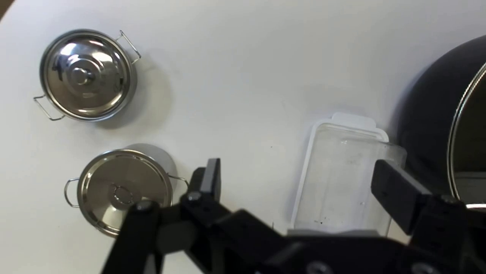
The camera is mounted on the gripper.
> To drag the shorter silver pot at [123, 178] across to the small steel lid at [88, 77], does it go up or down in the image? Format: JSON
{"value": "up"}
> Is the width of the small steel lid at [88, 77] smaller than 6.5 centimeters? Format: JSON
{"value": false}
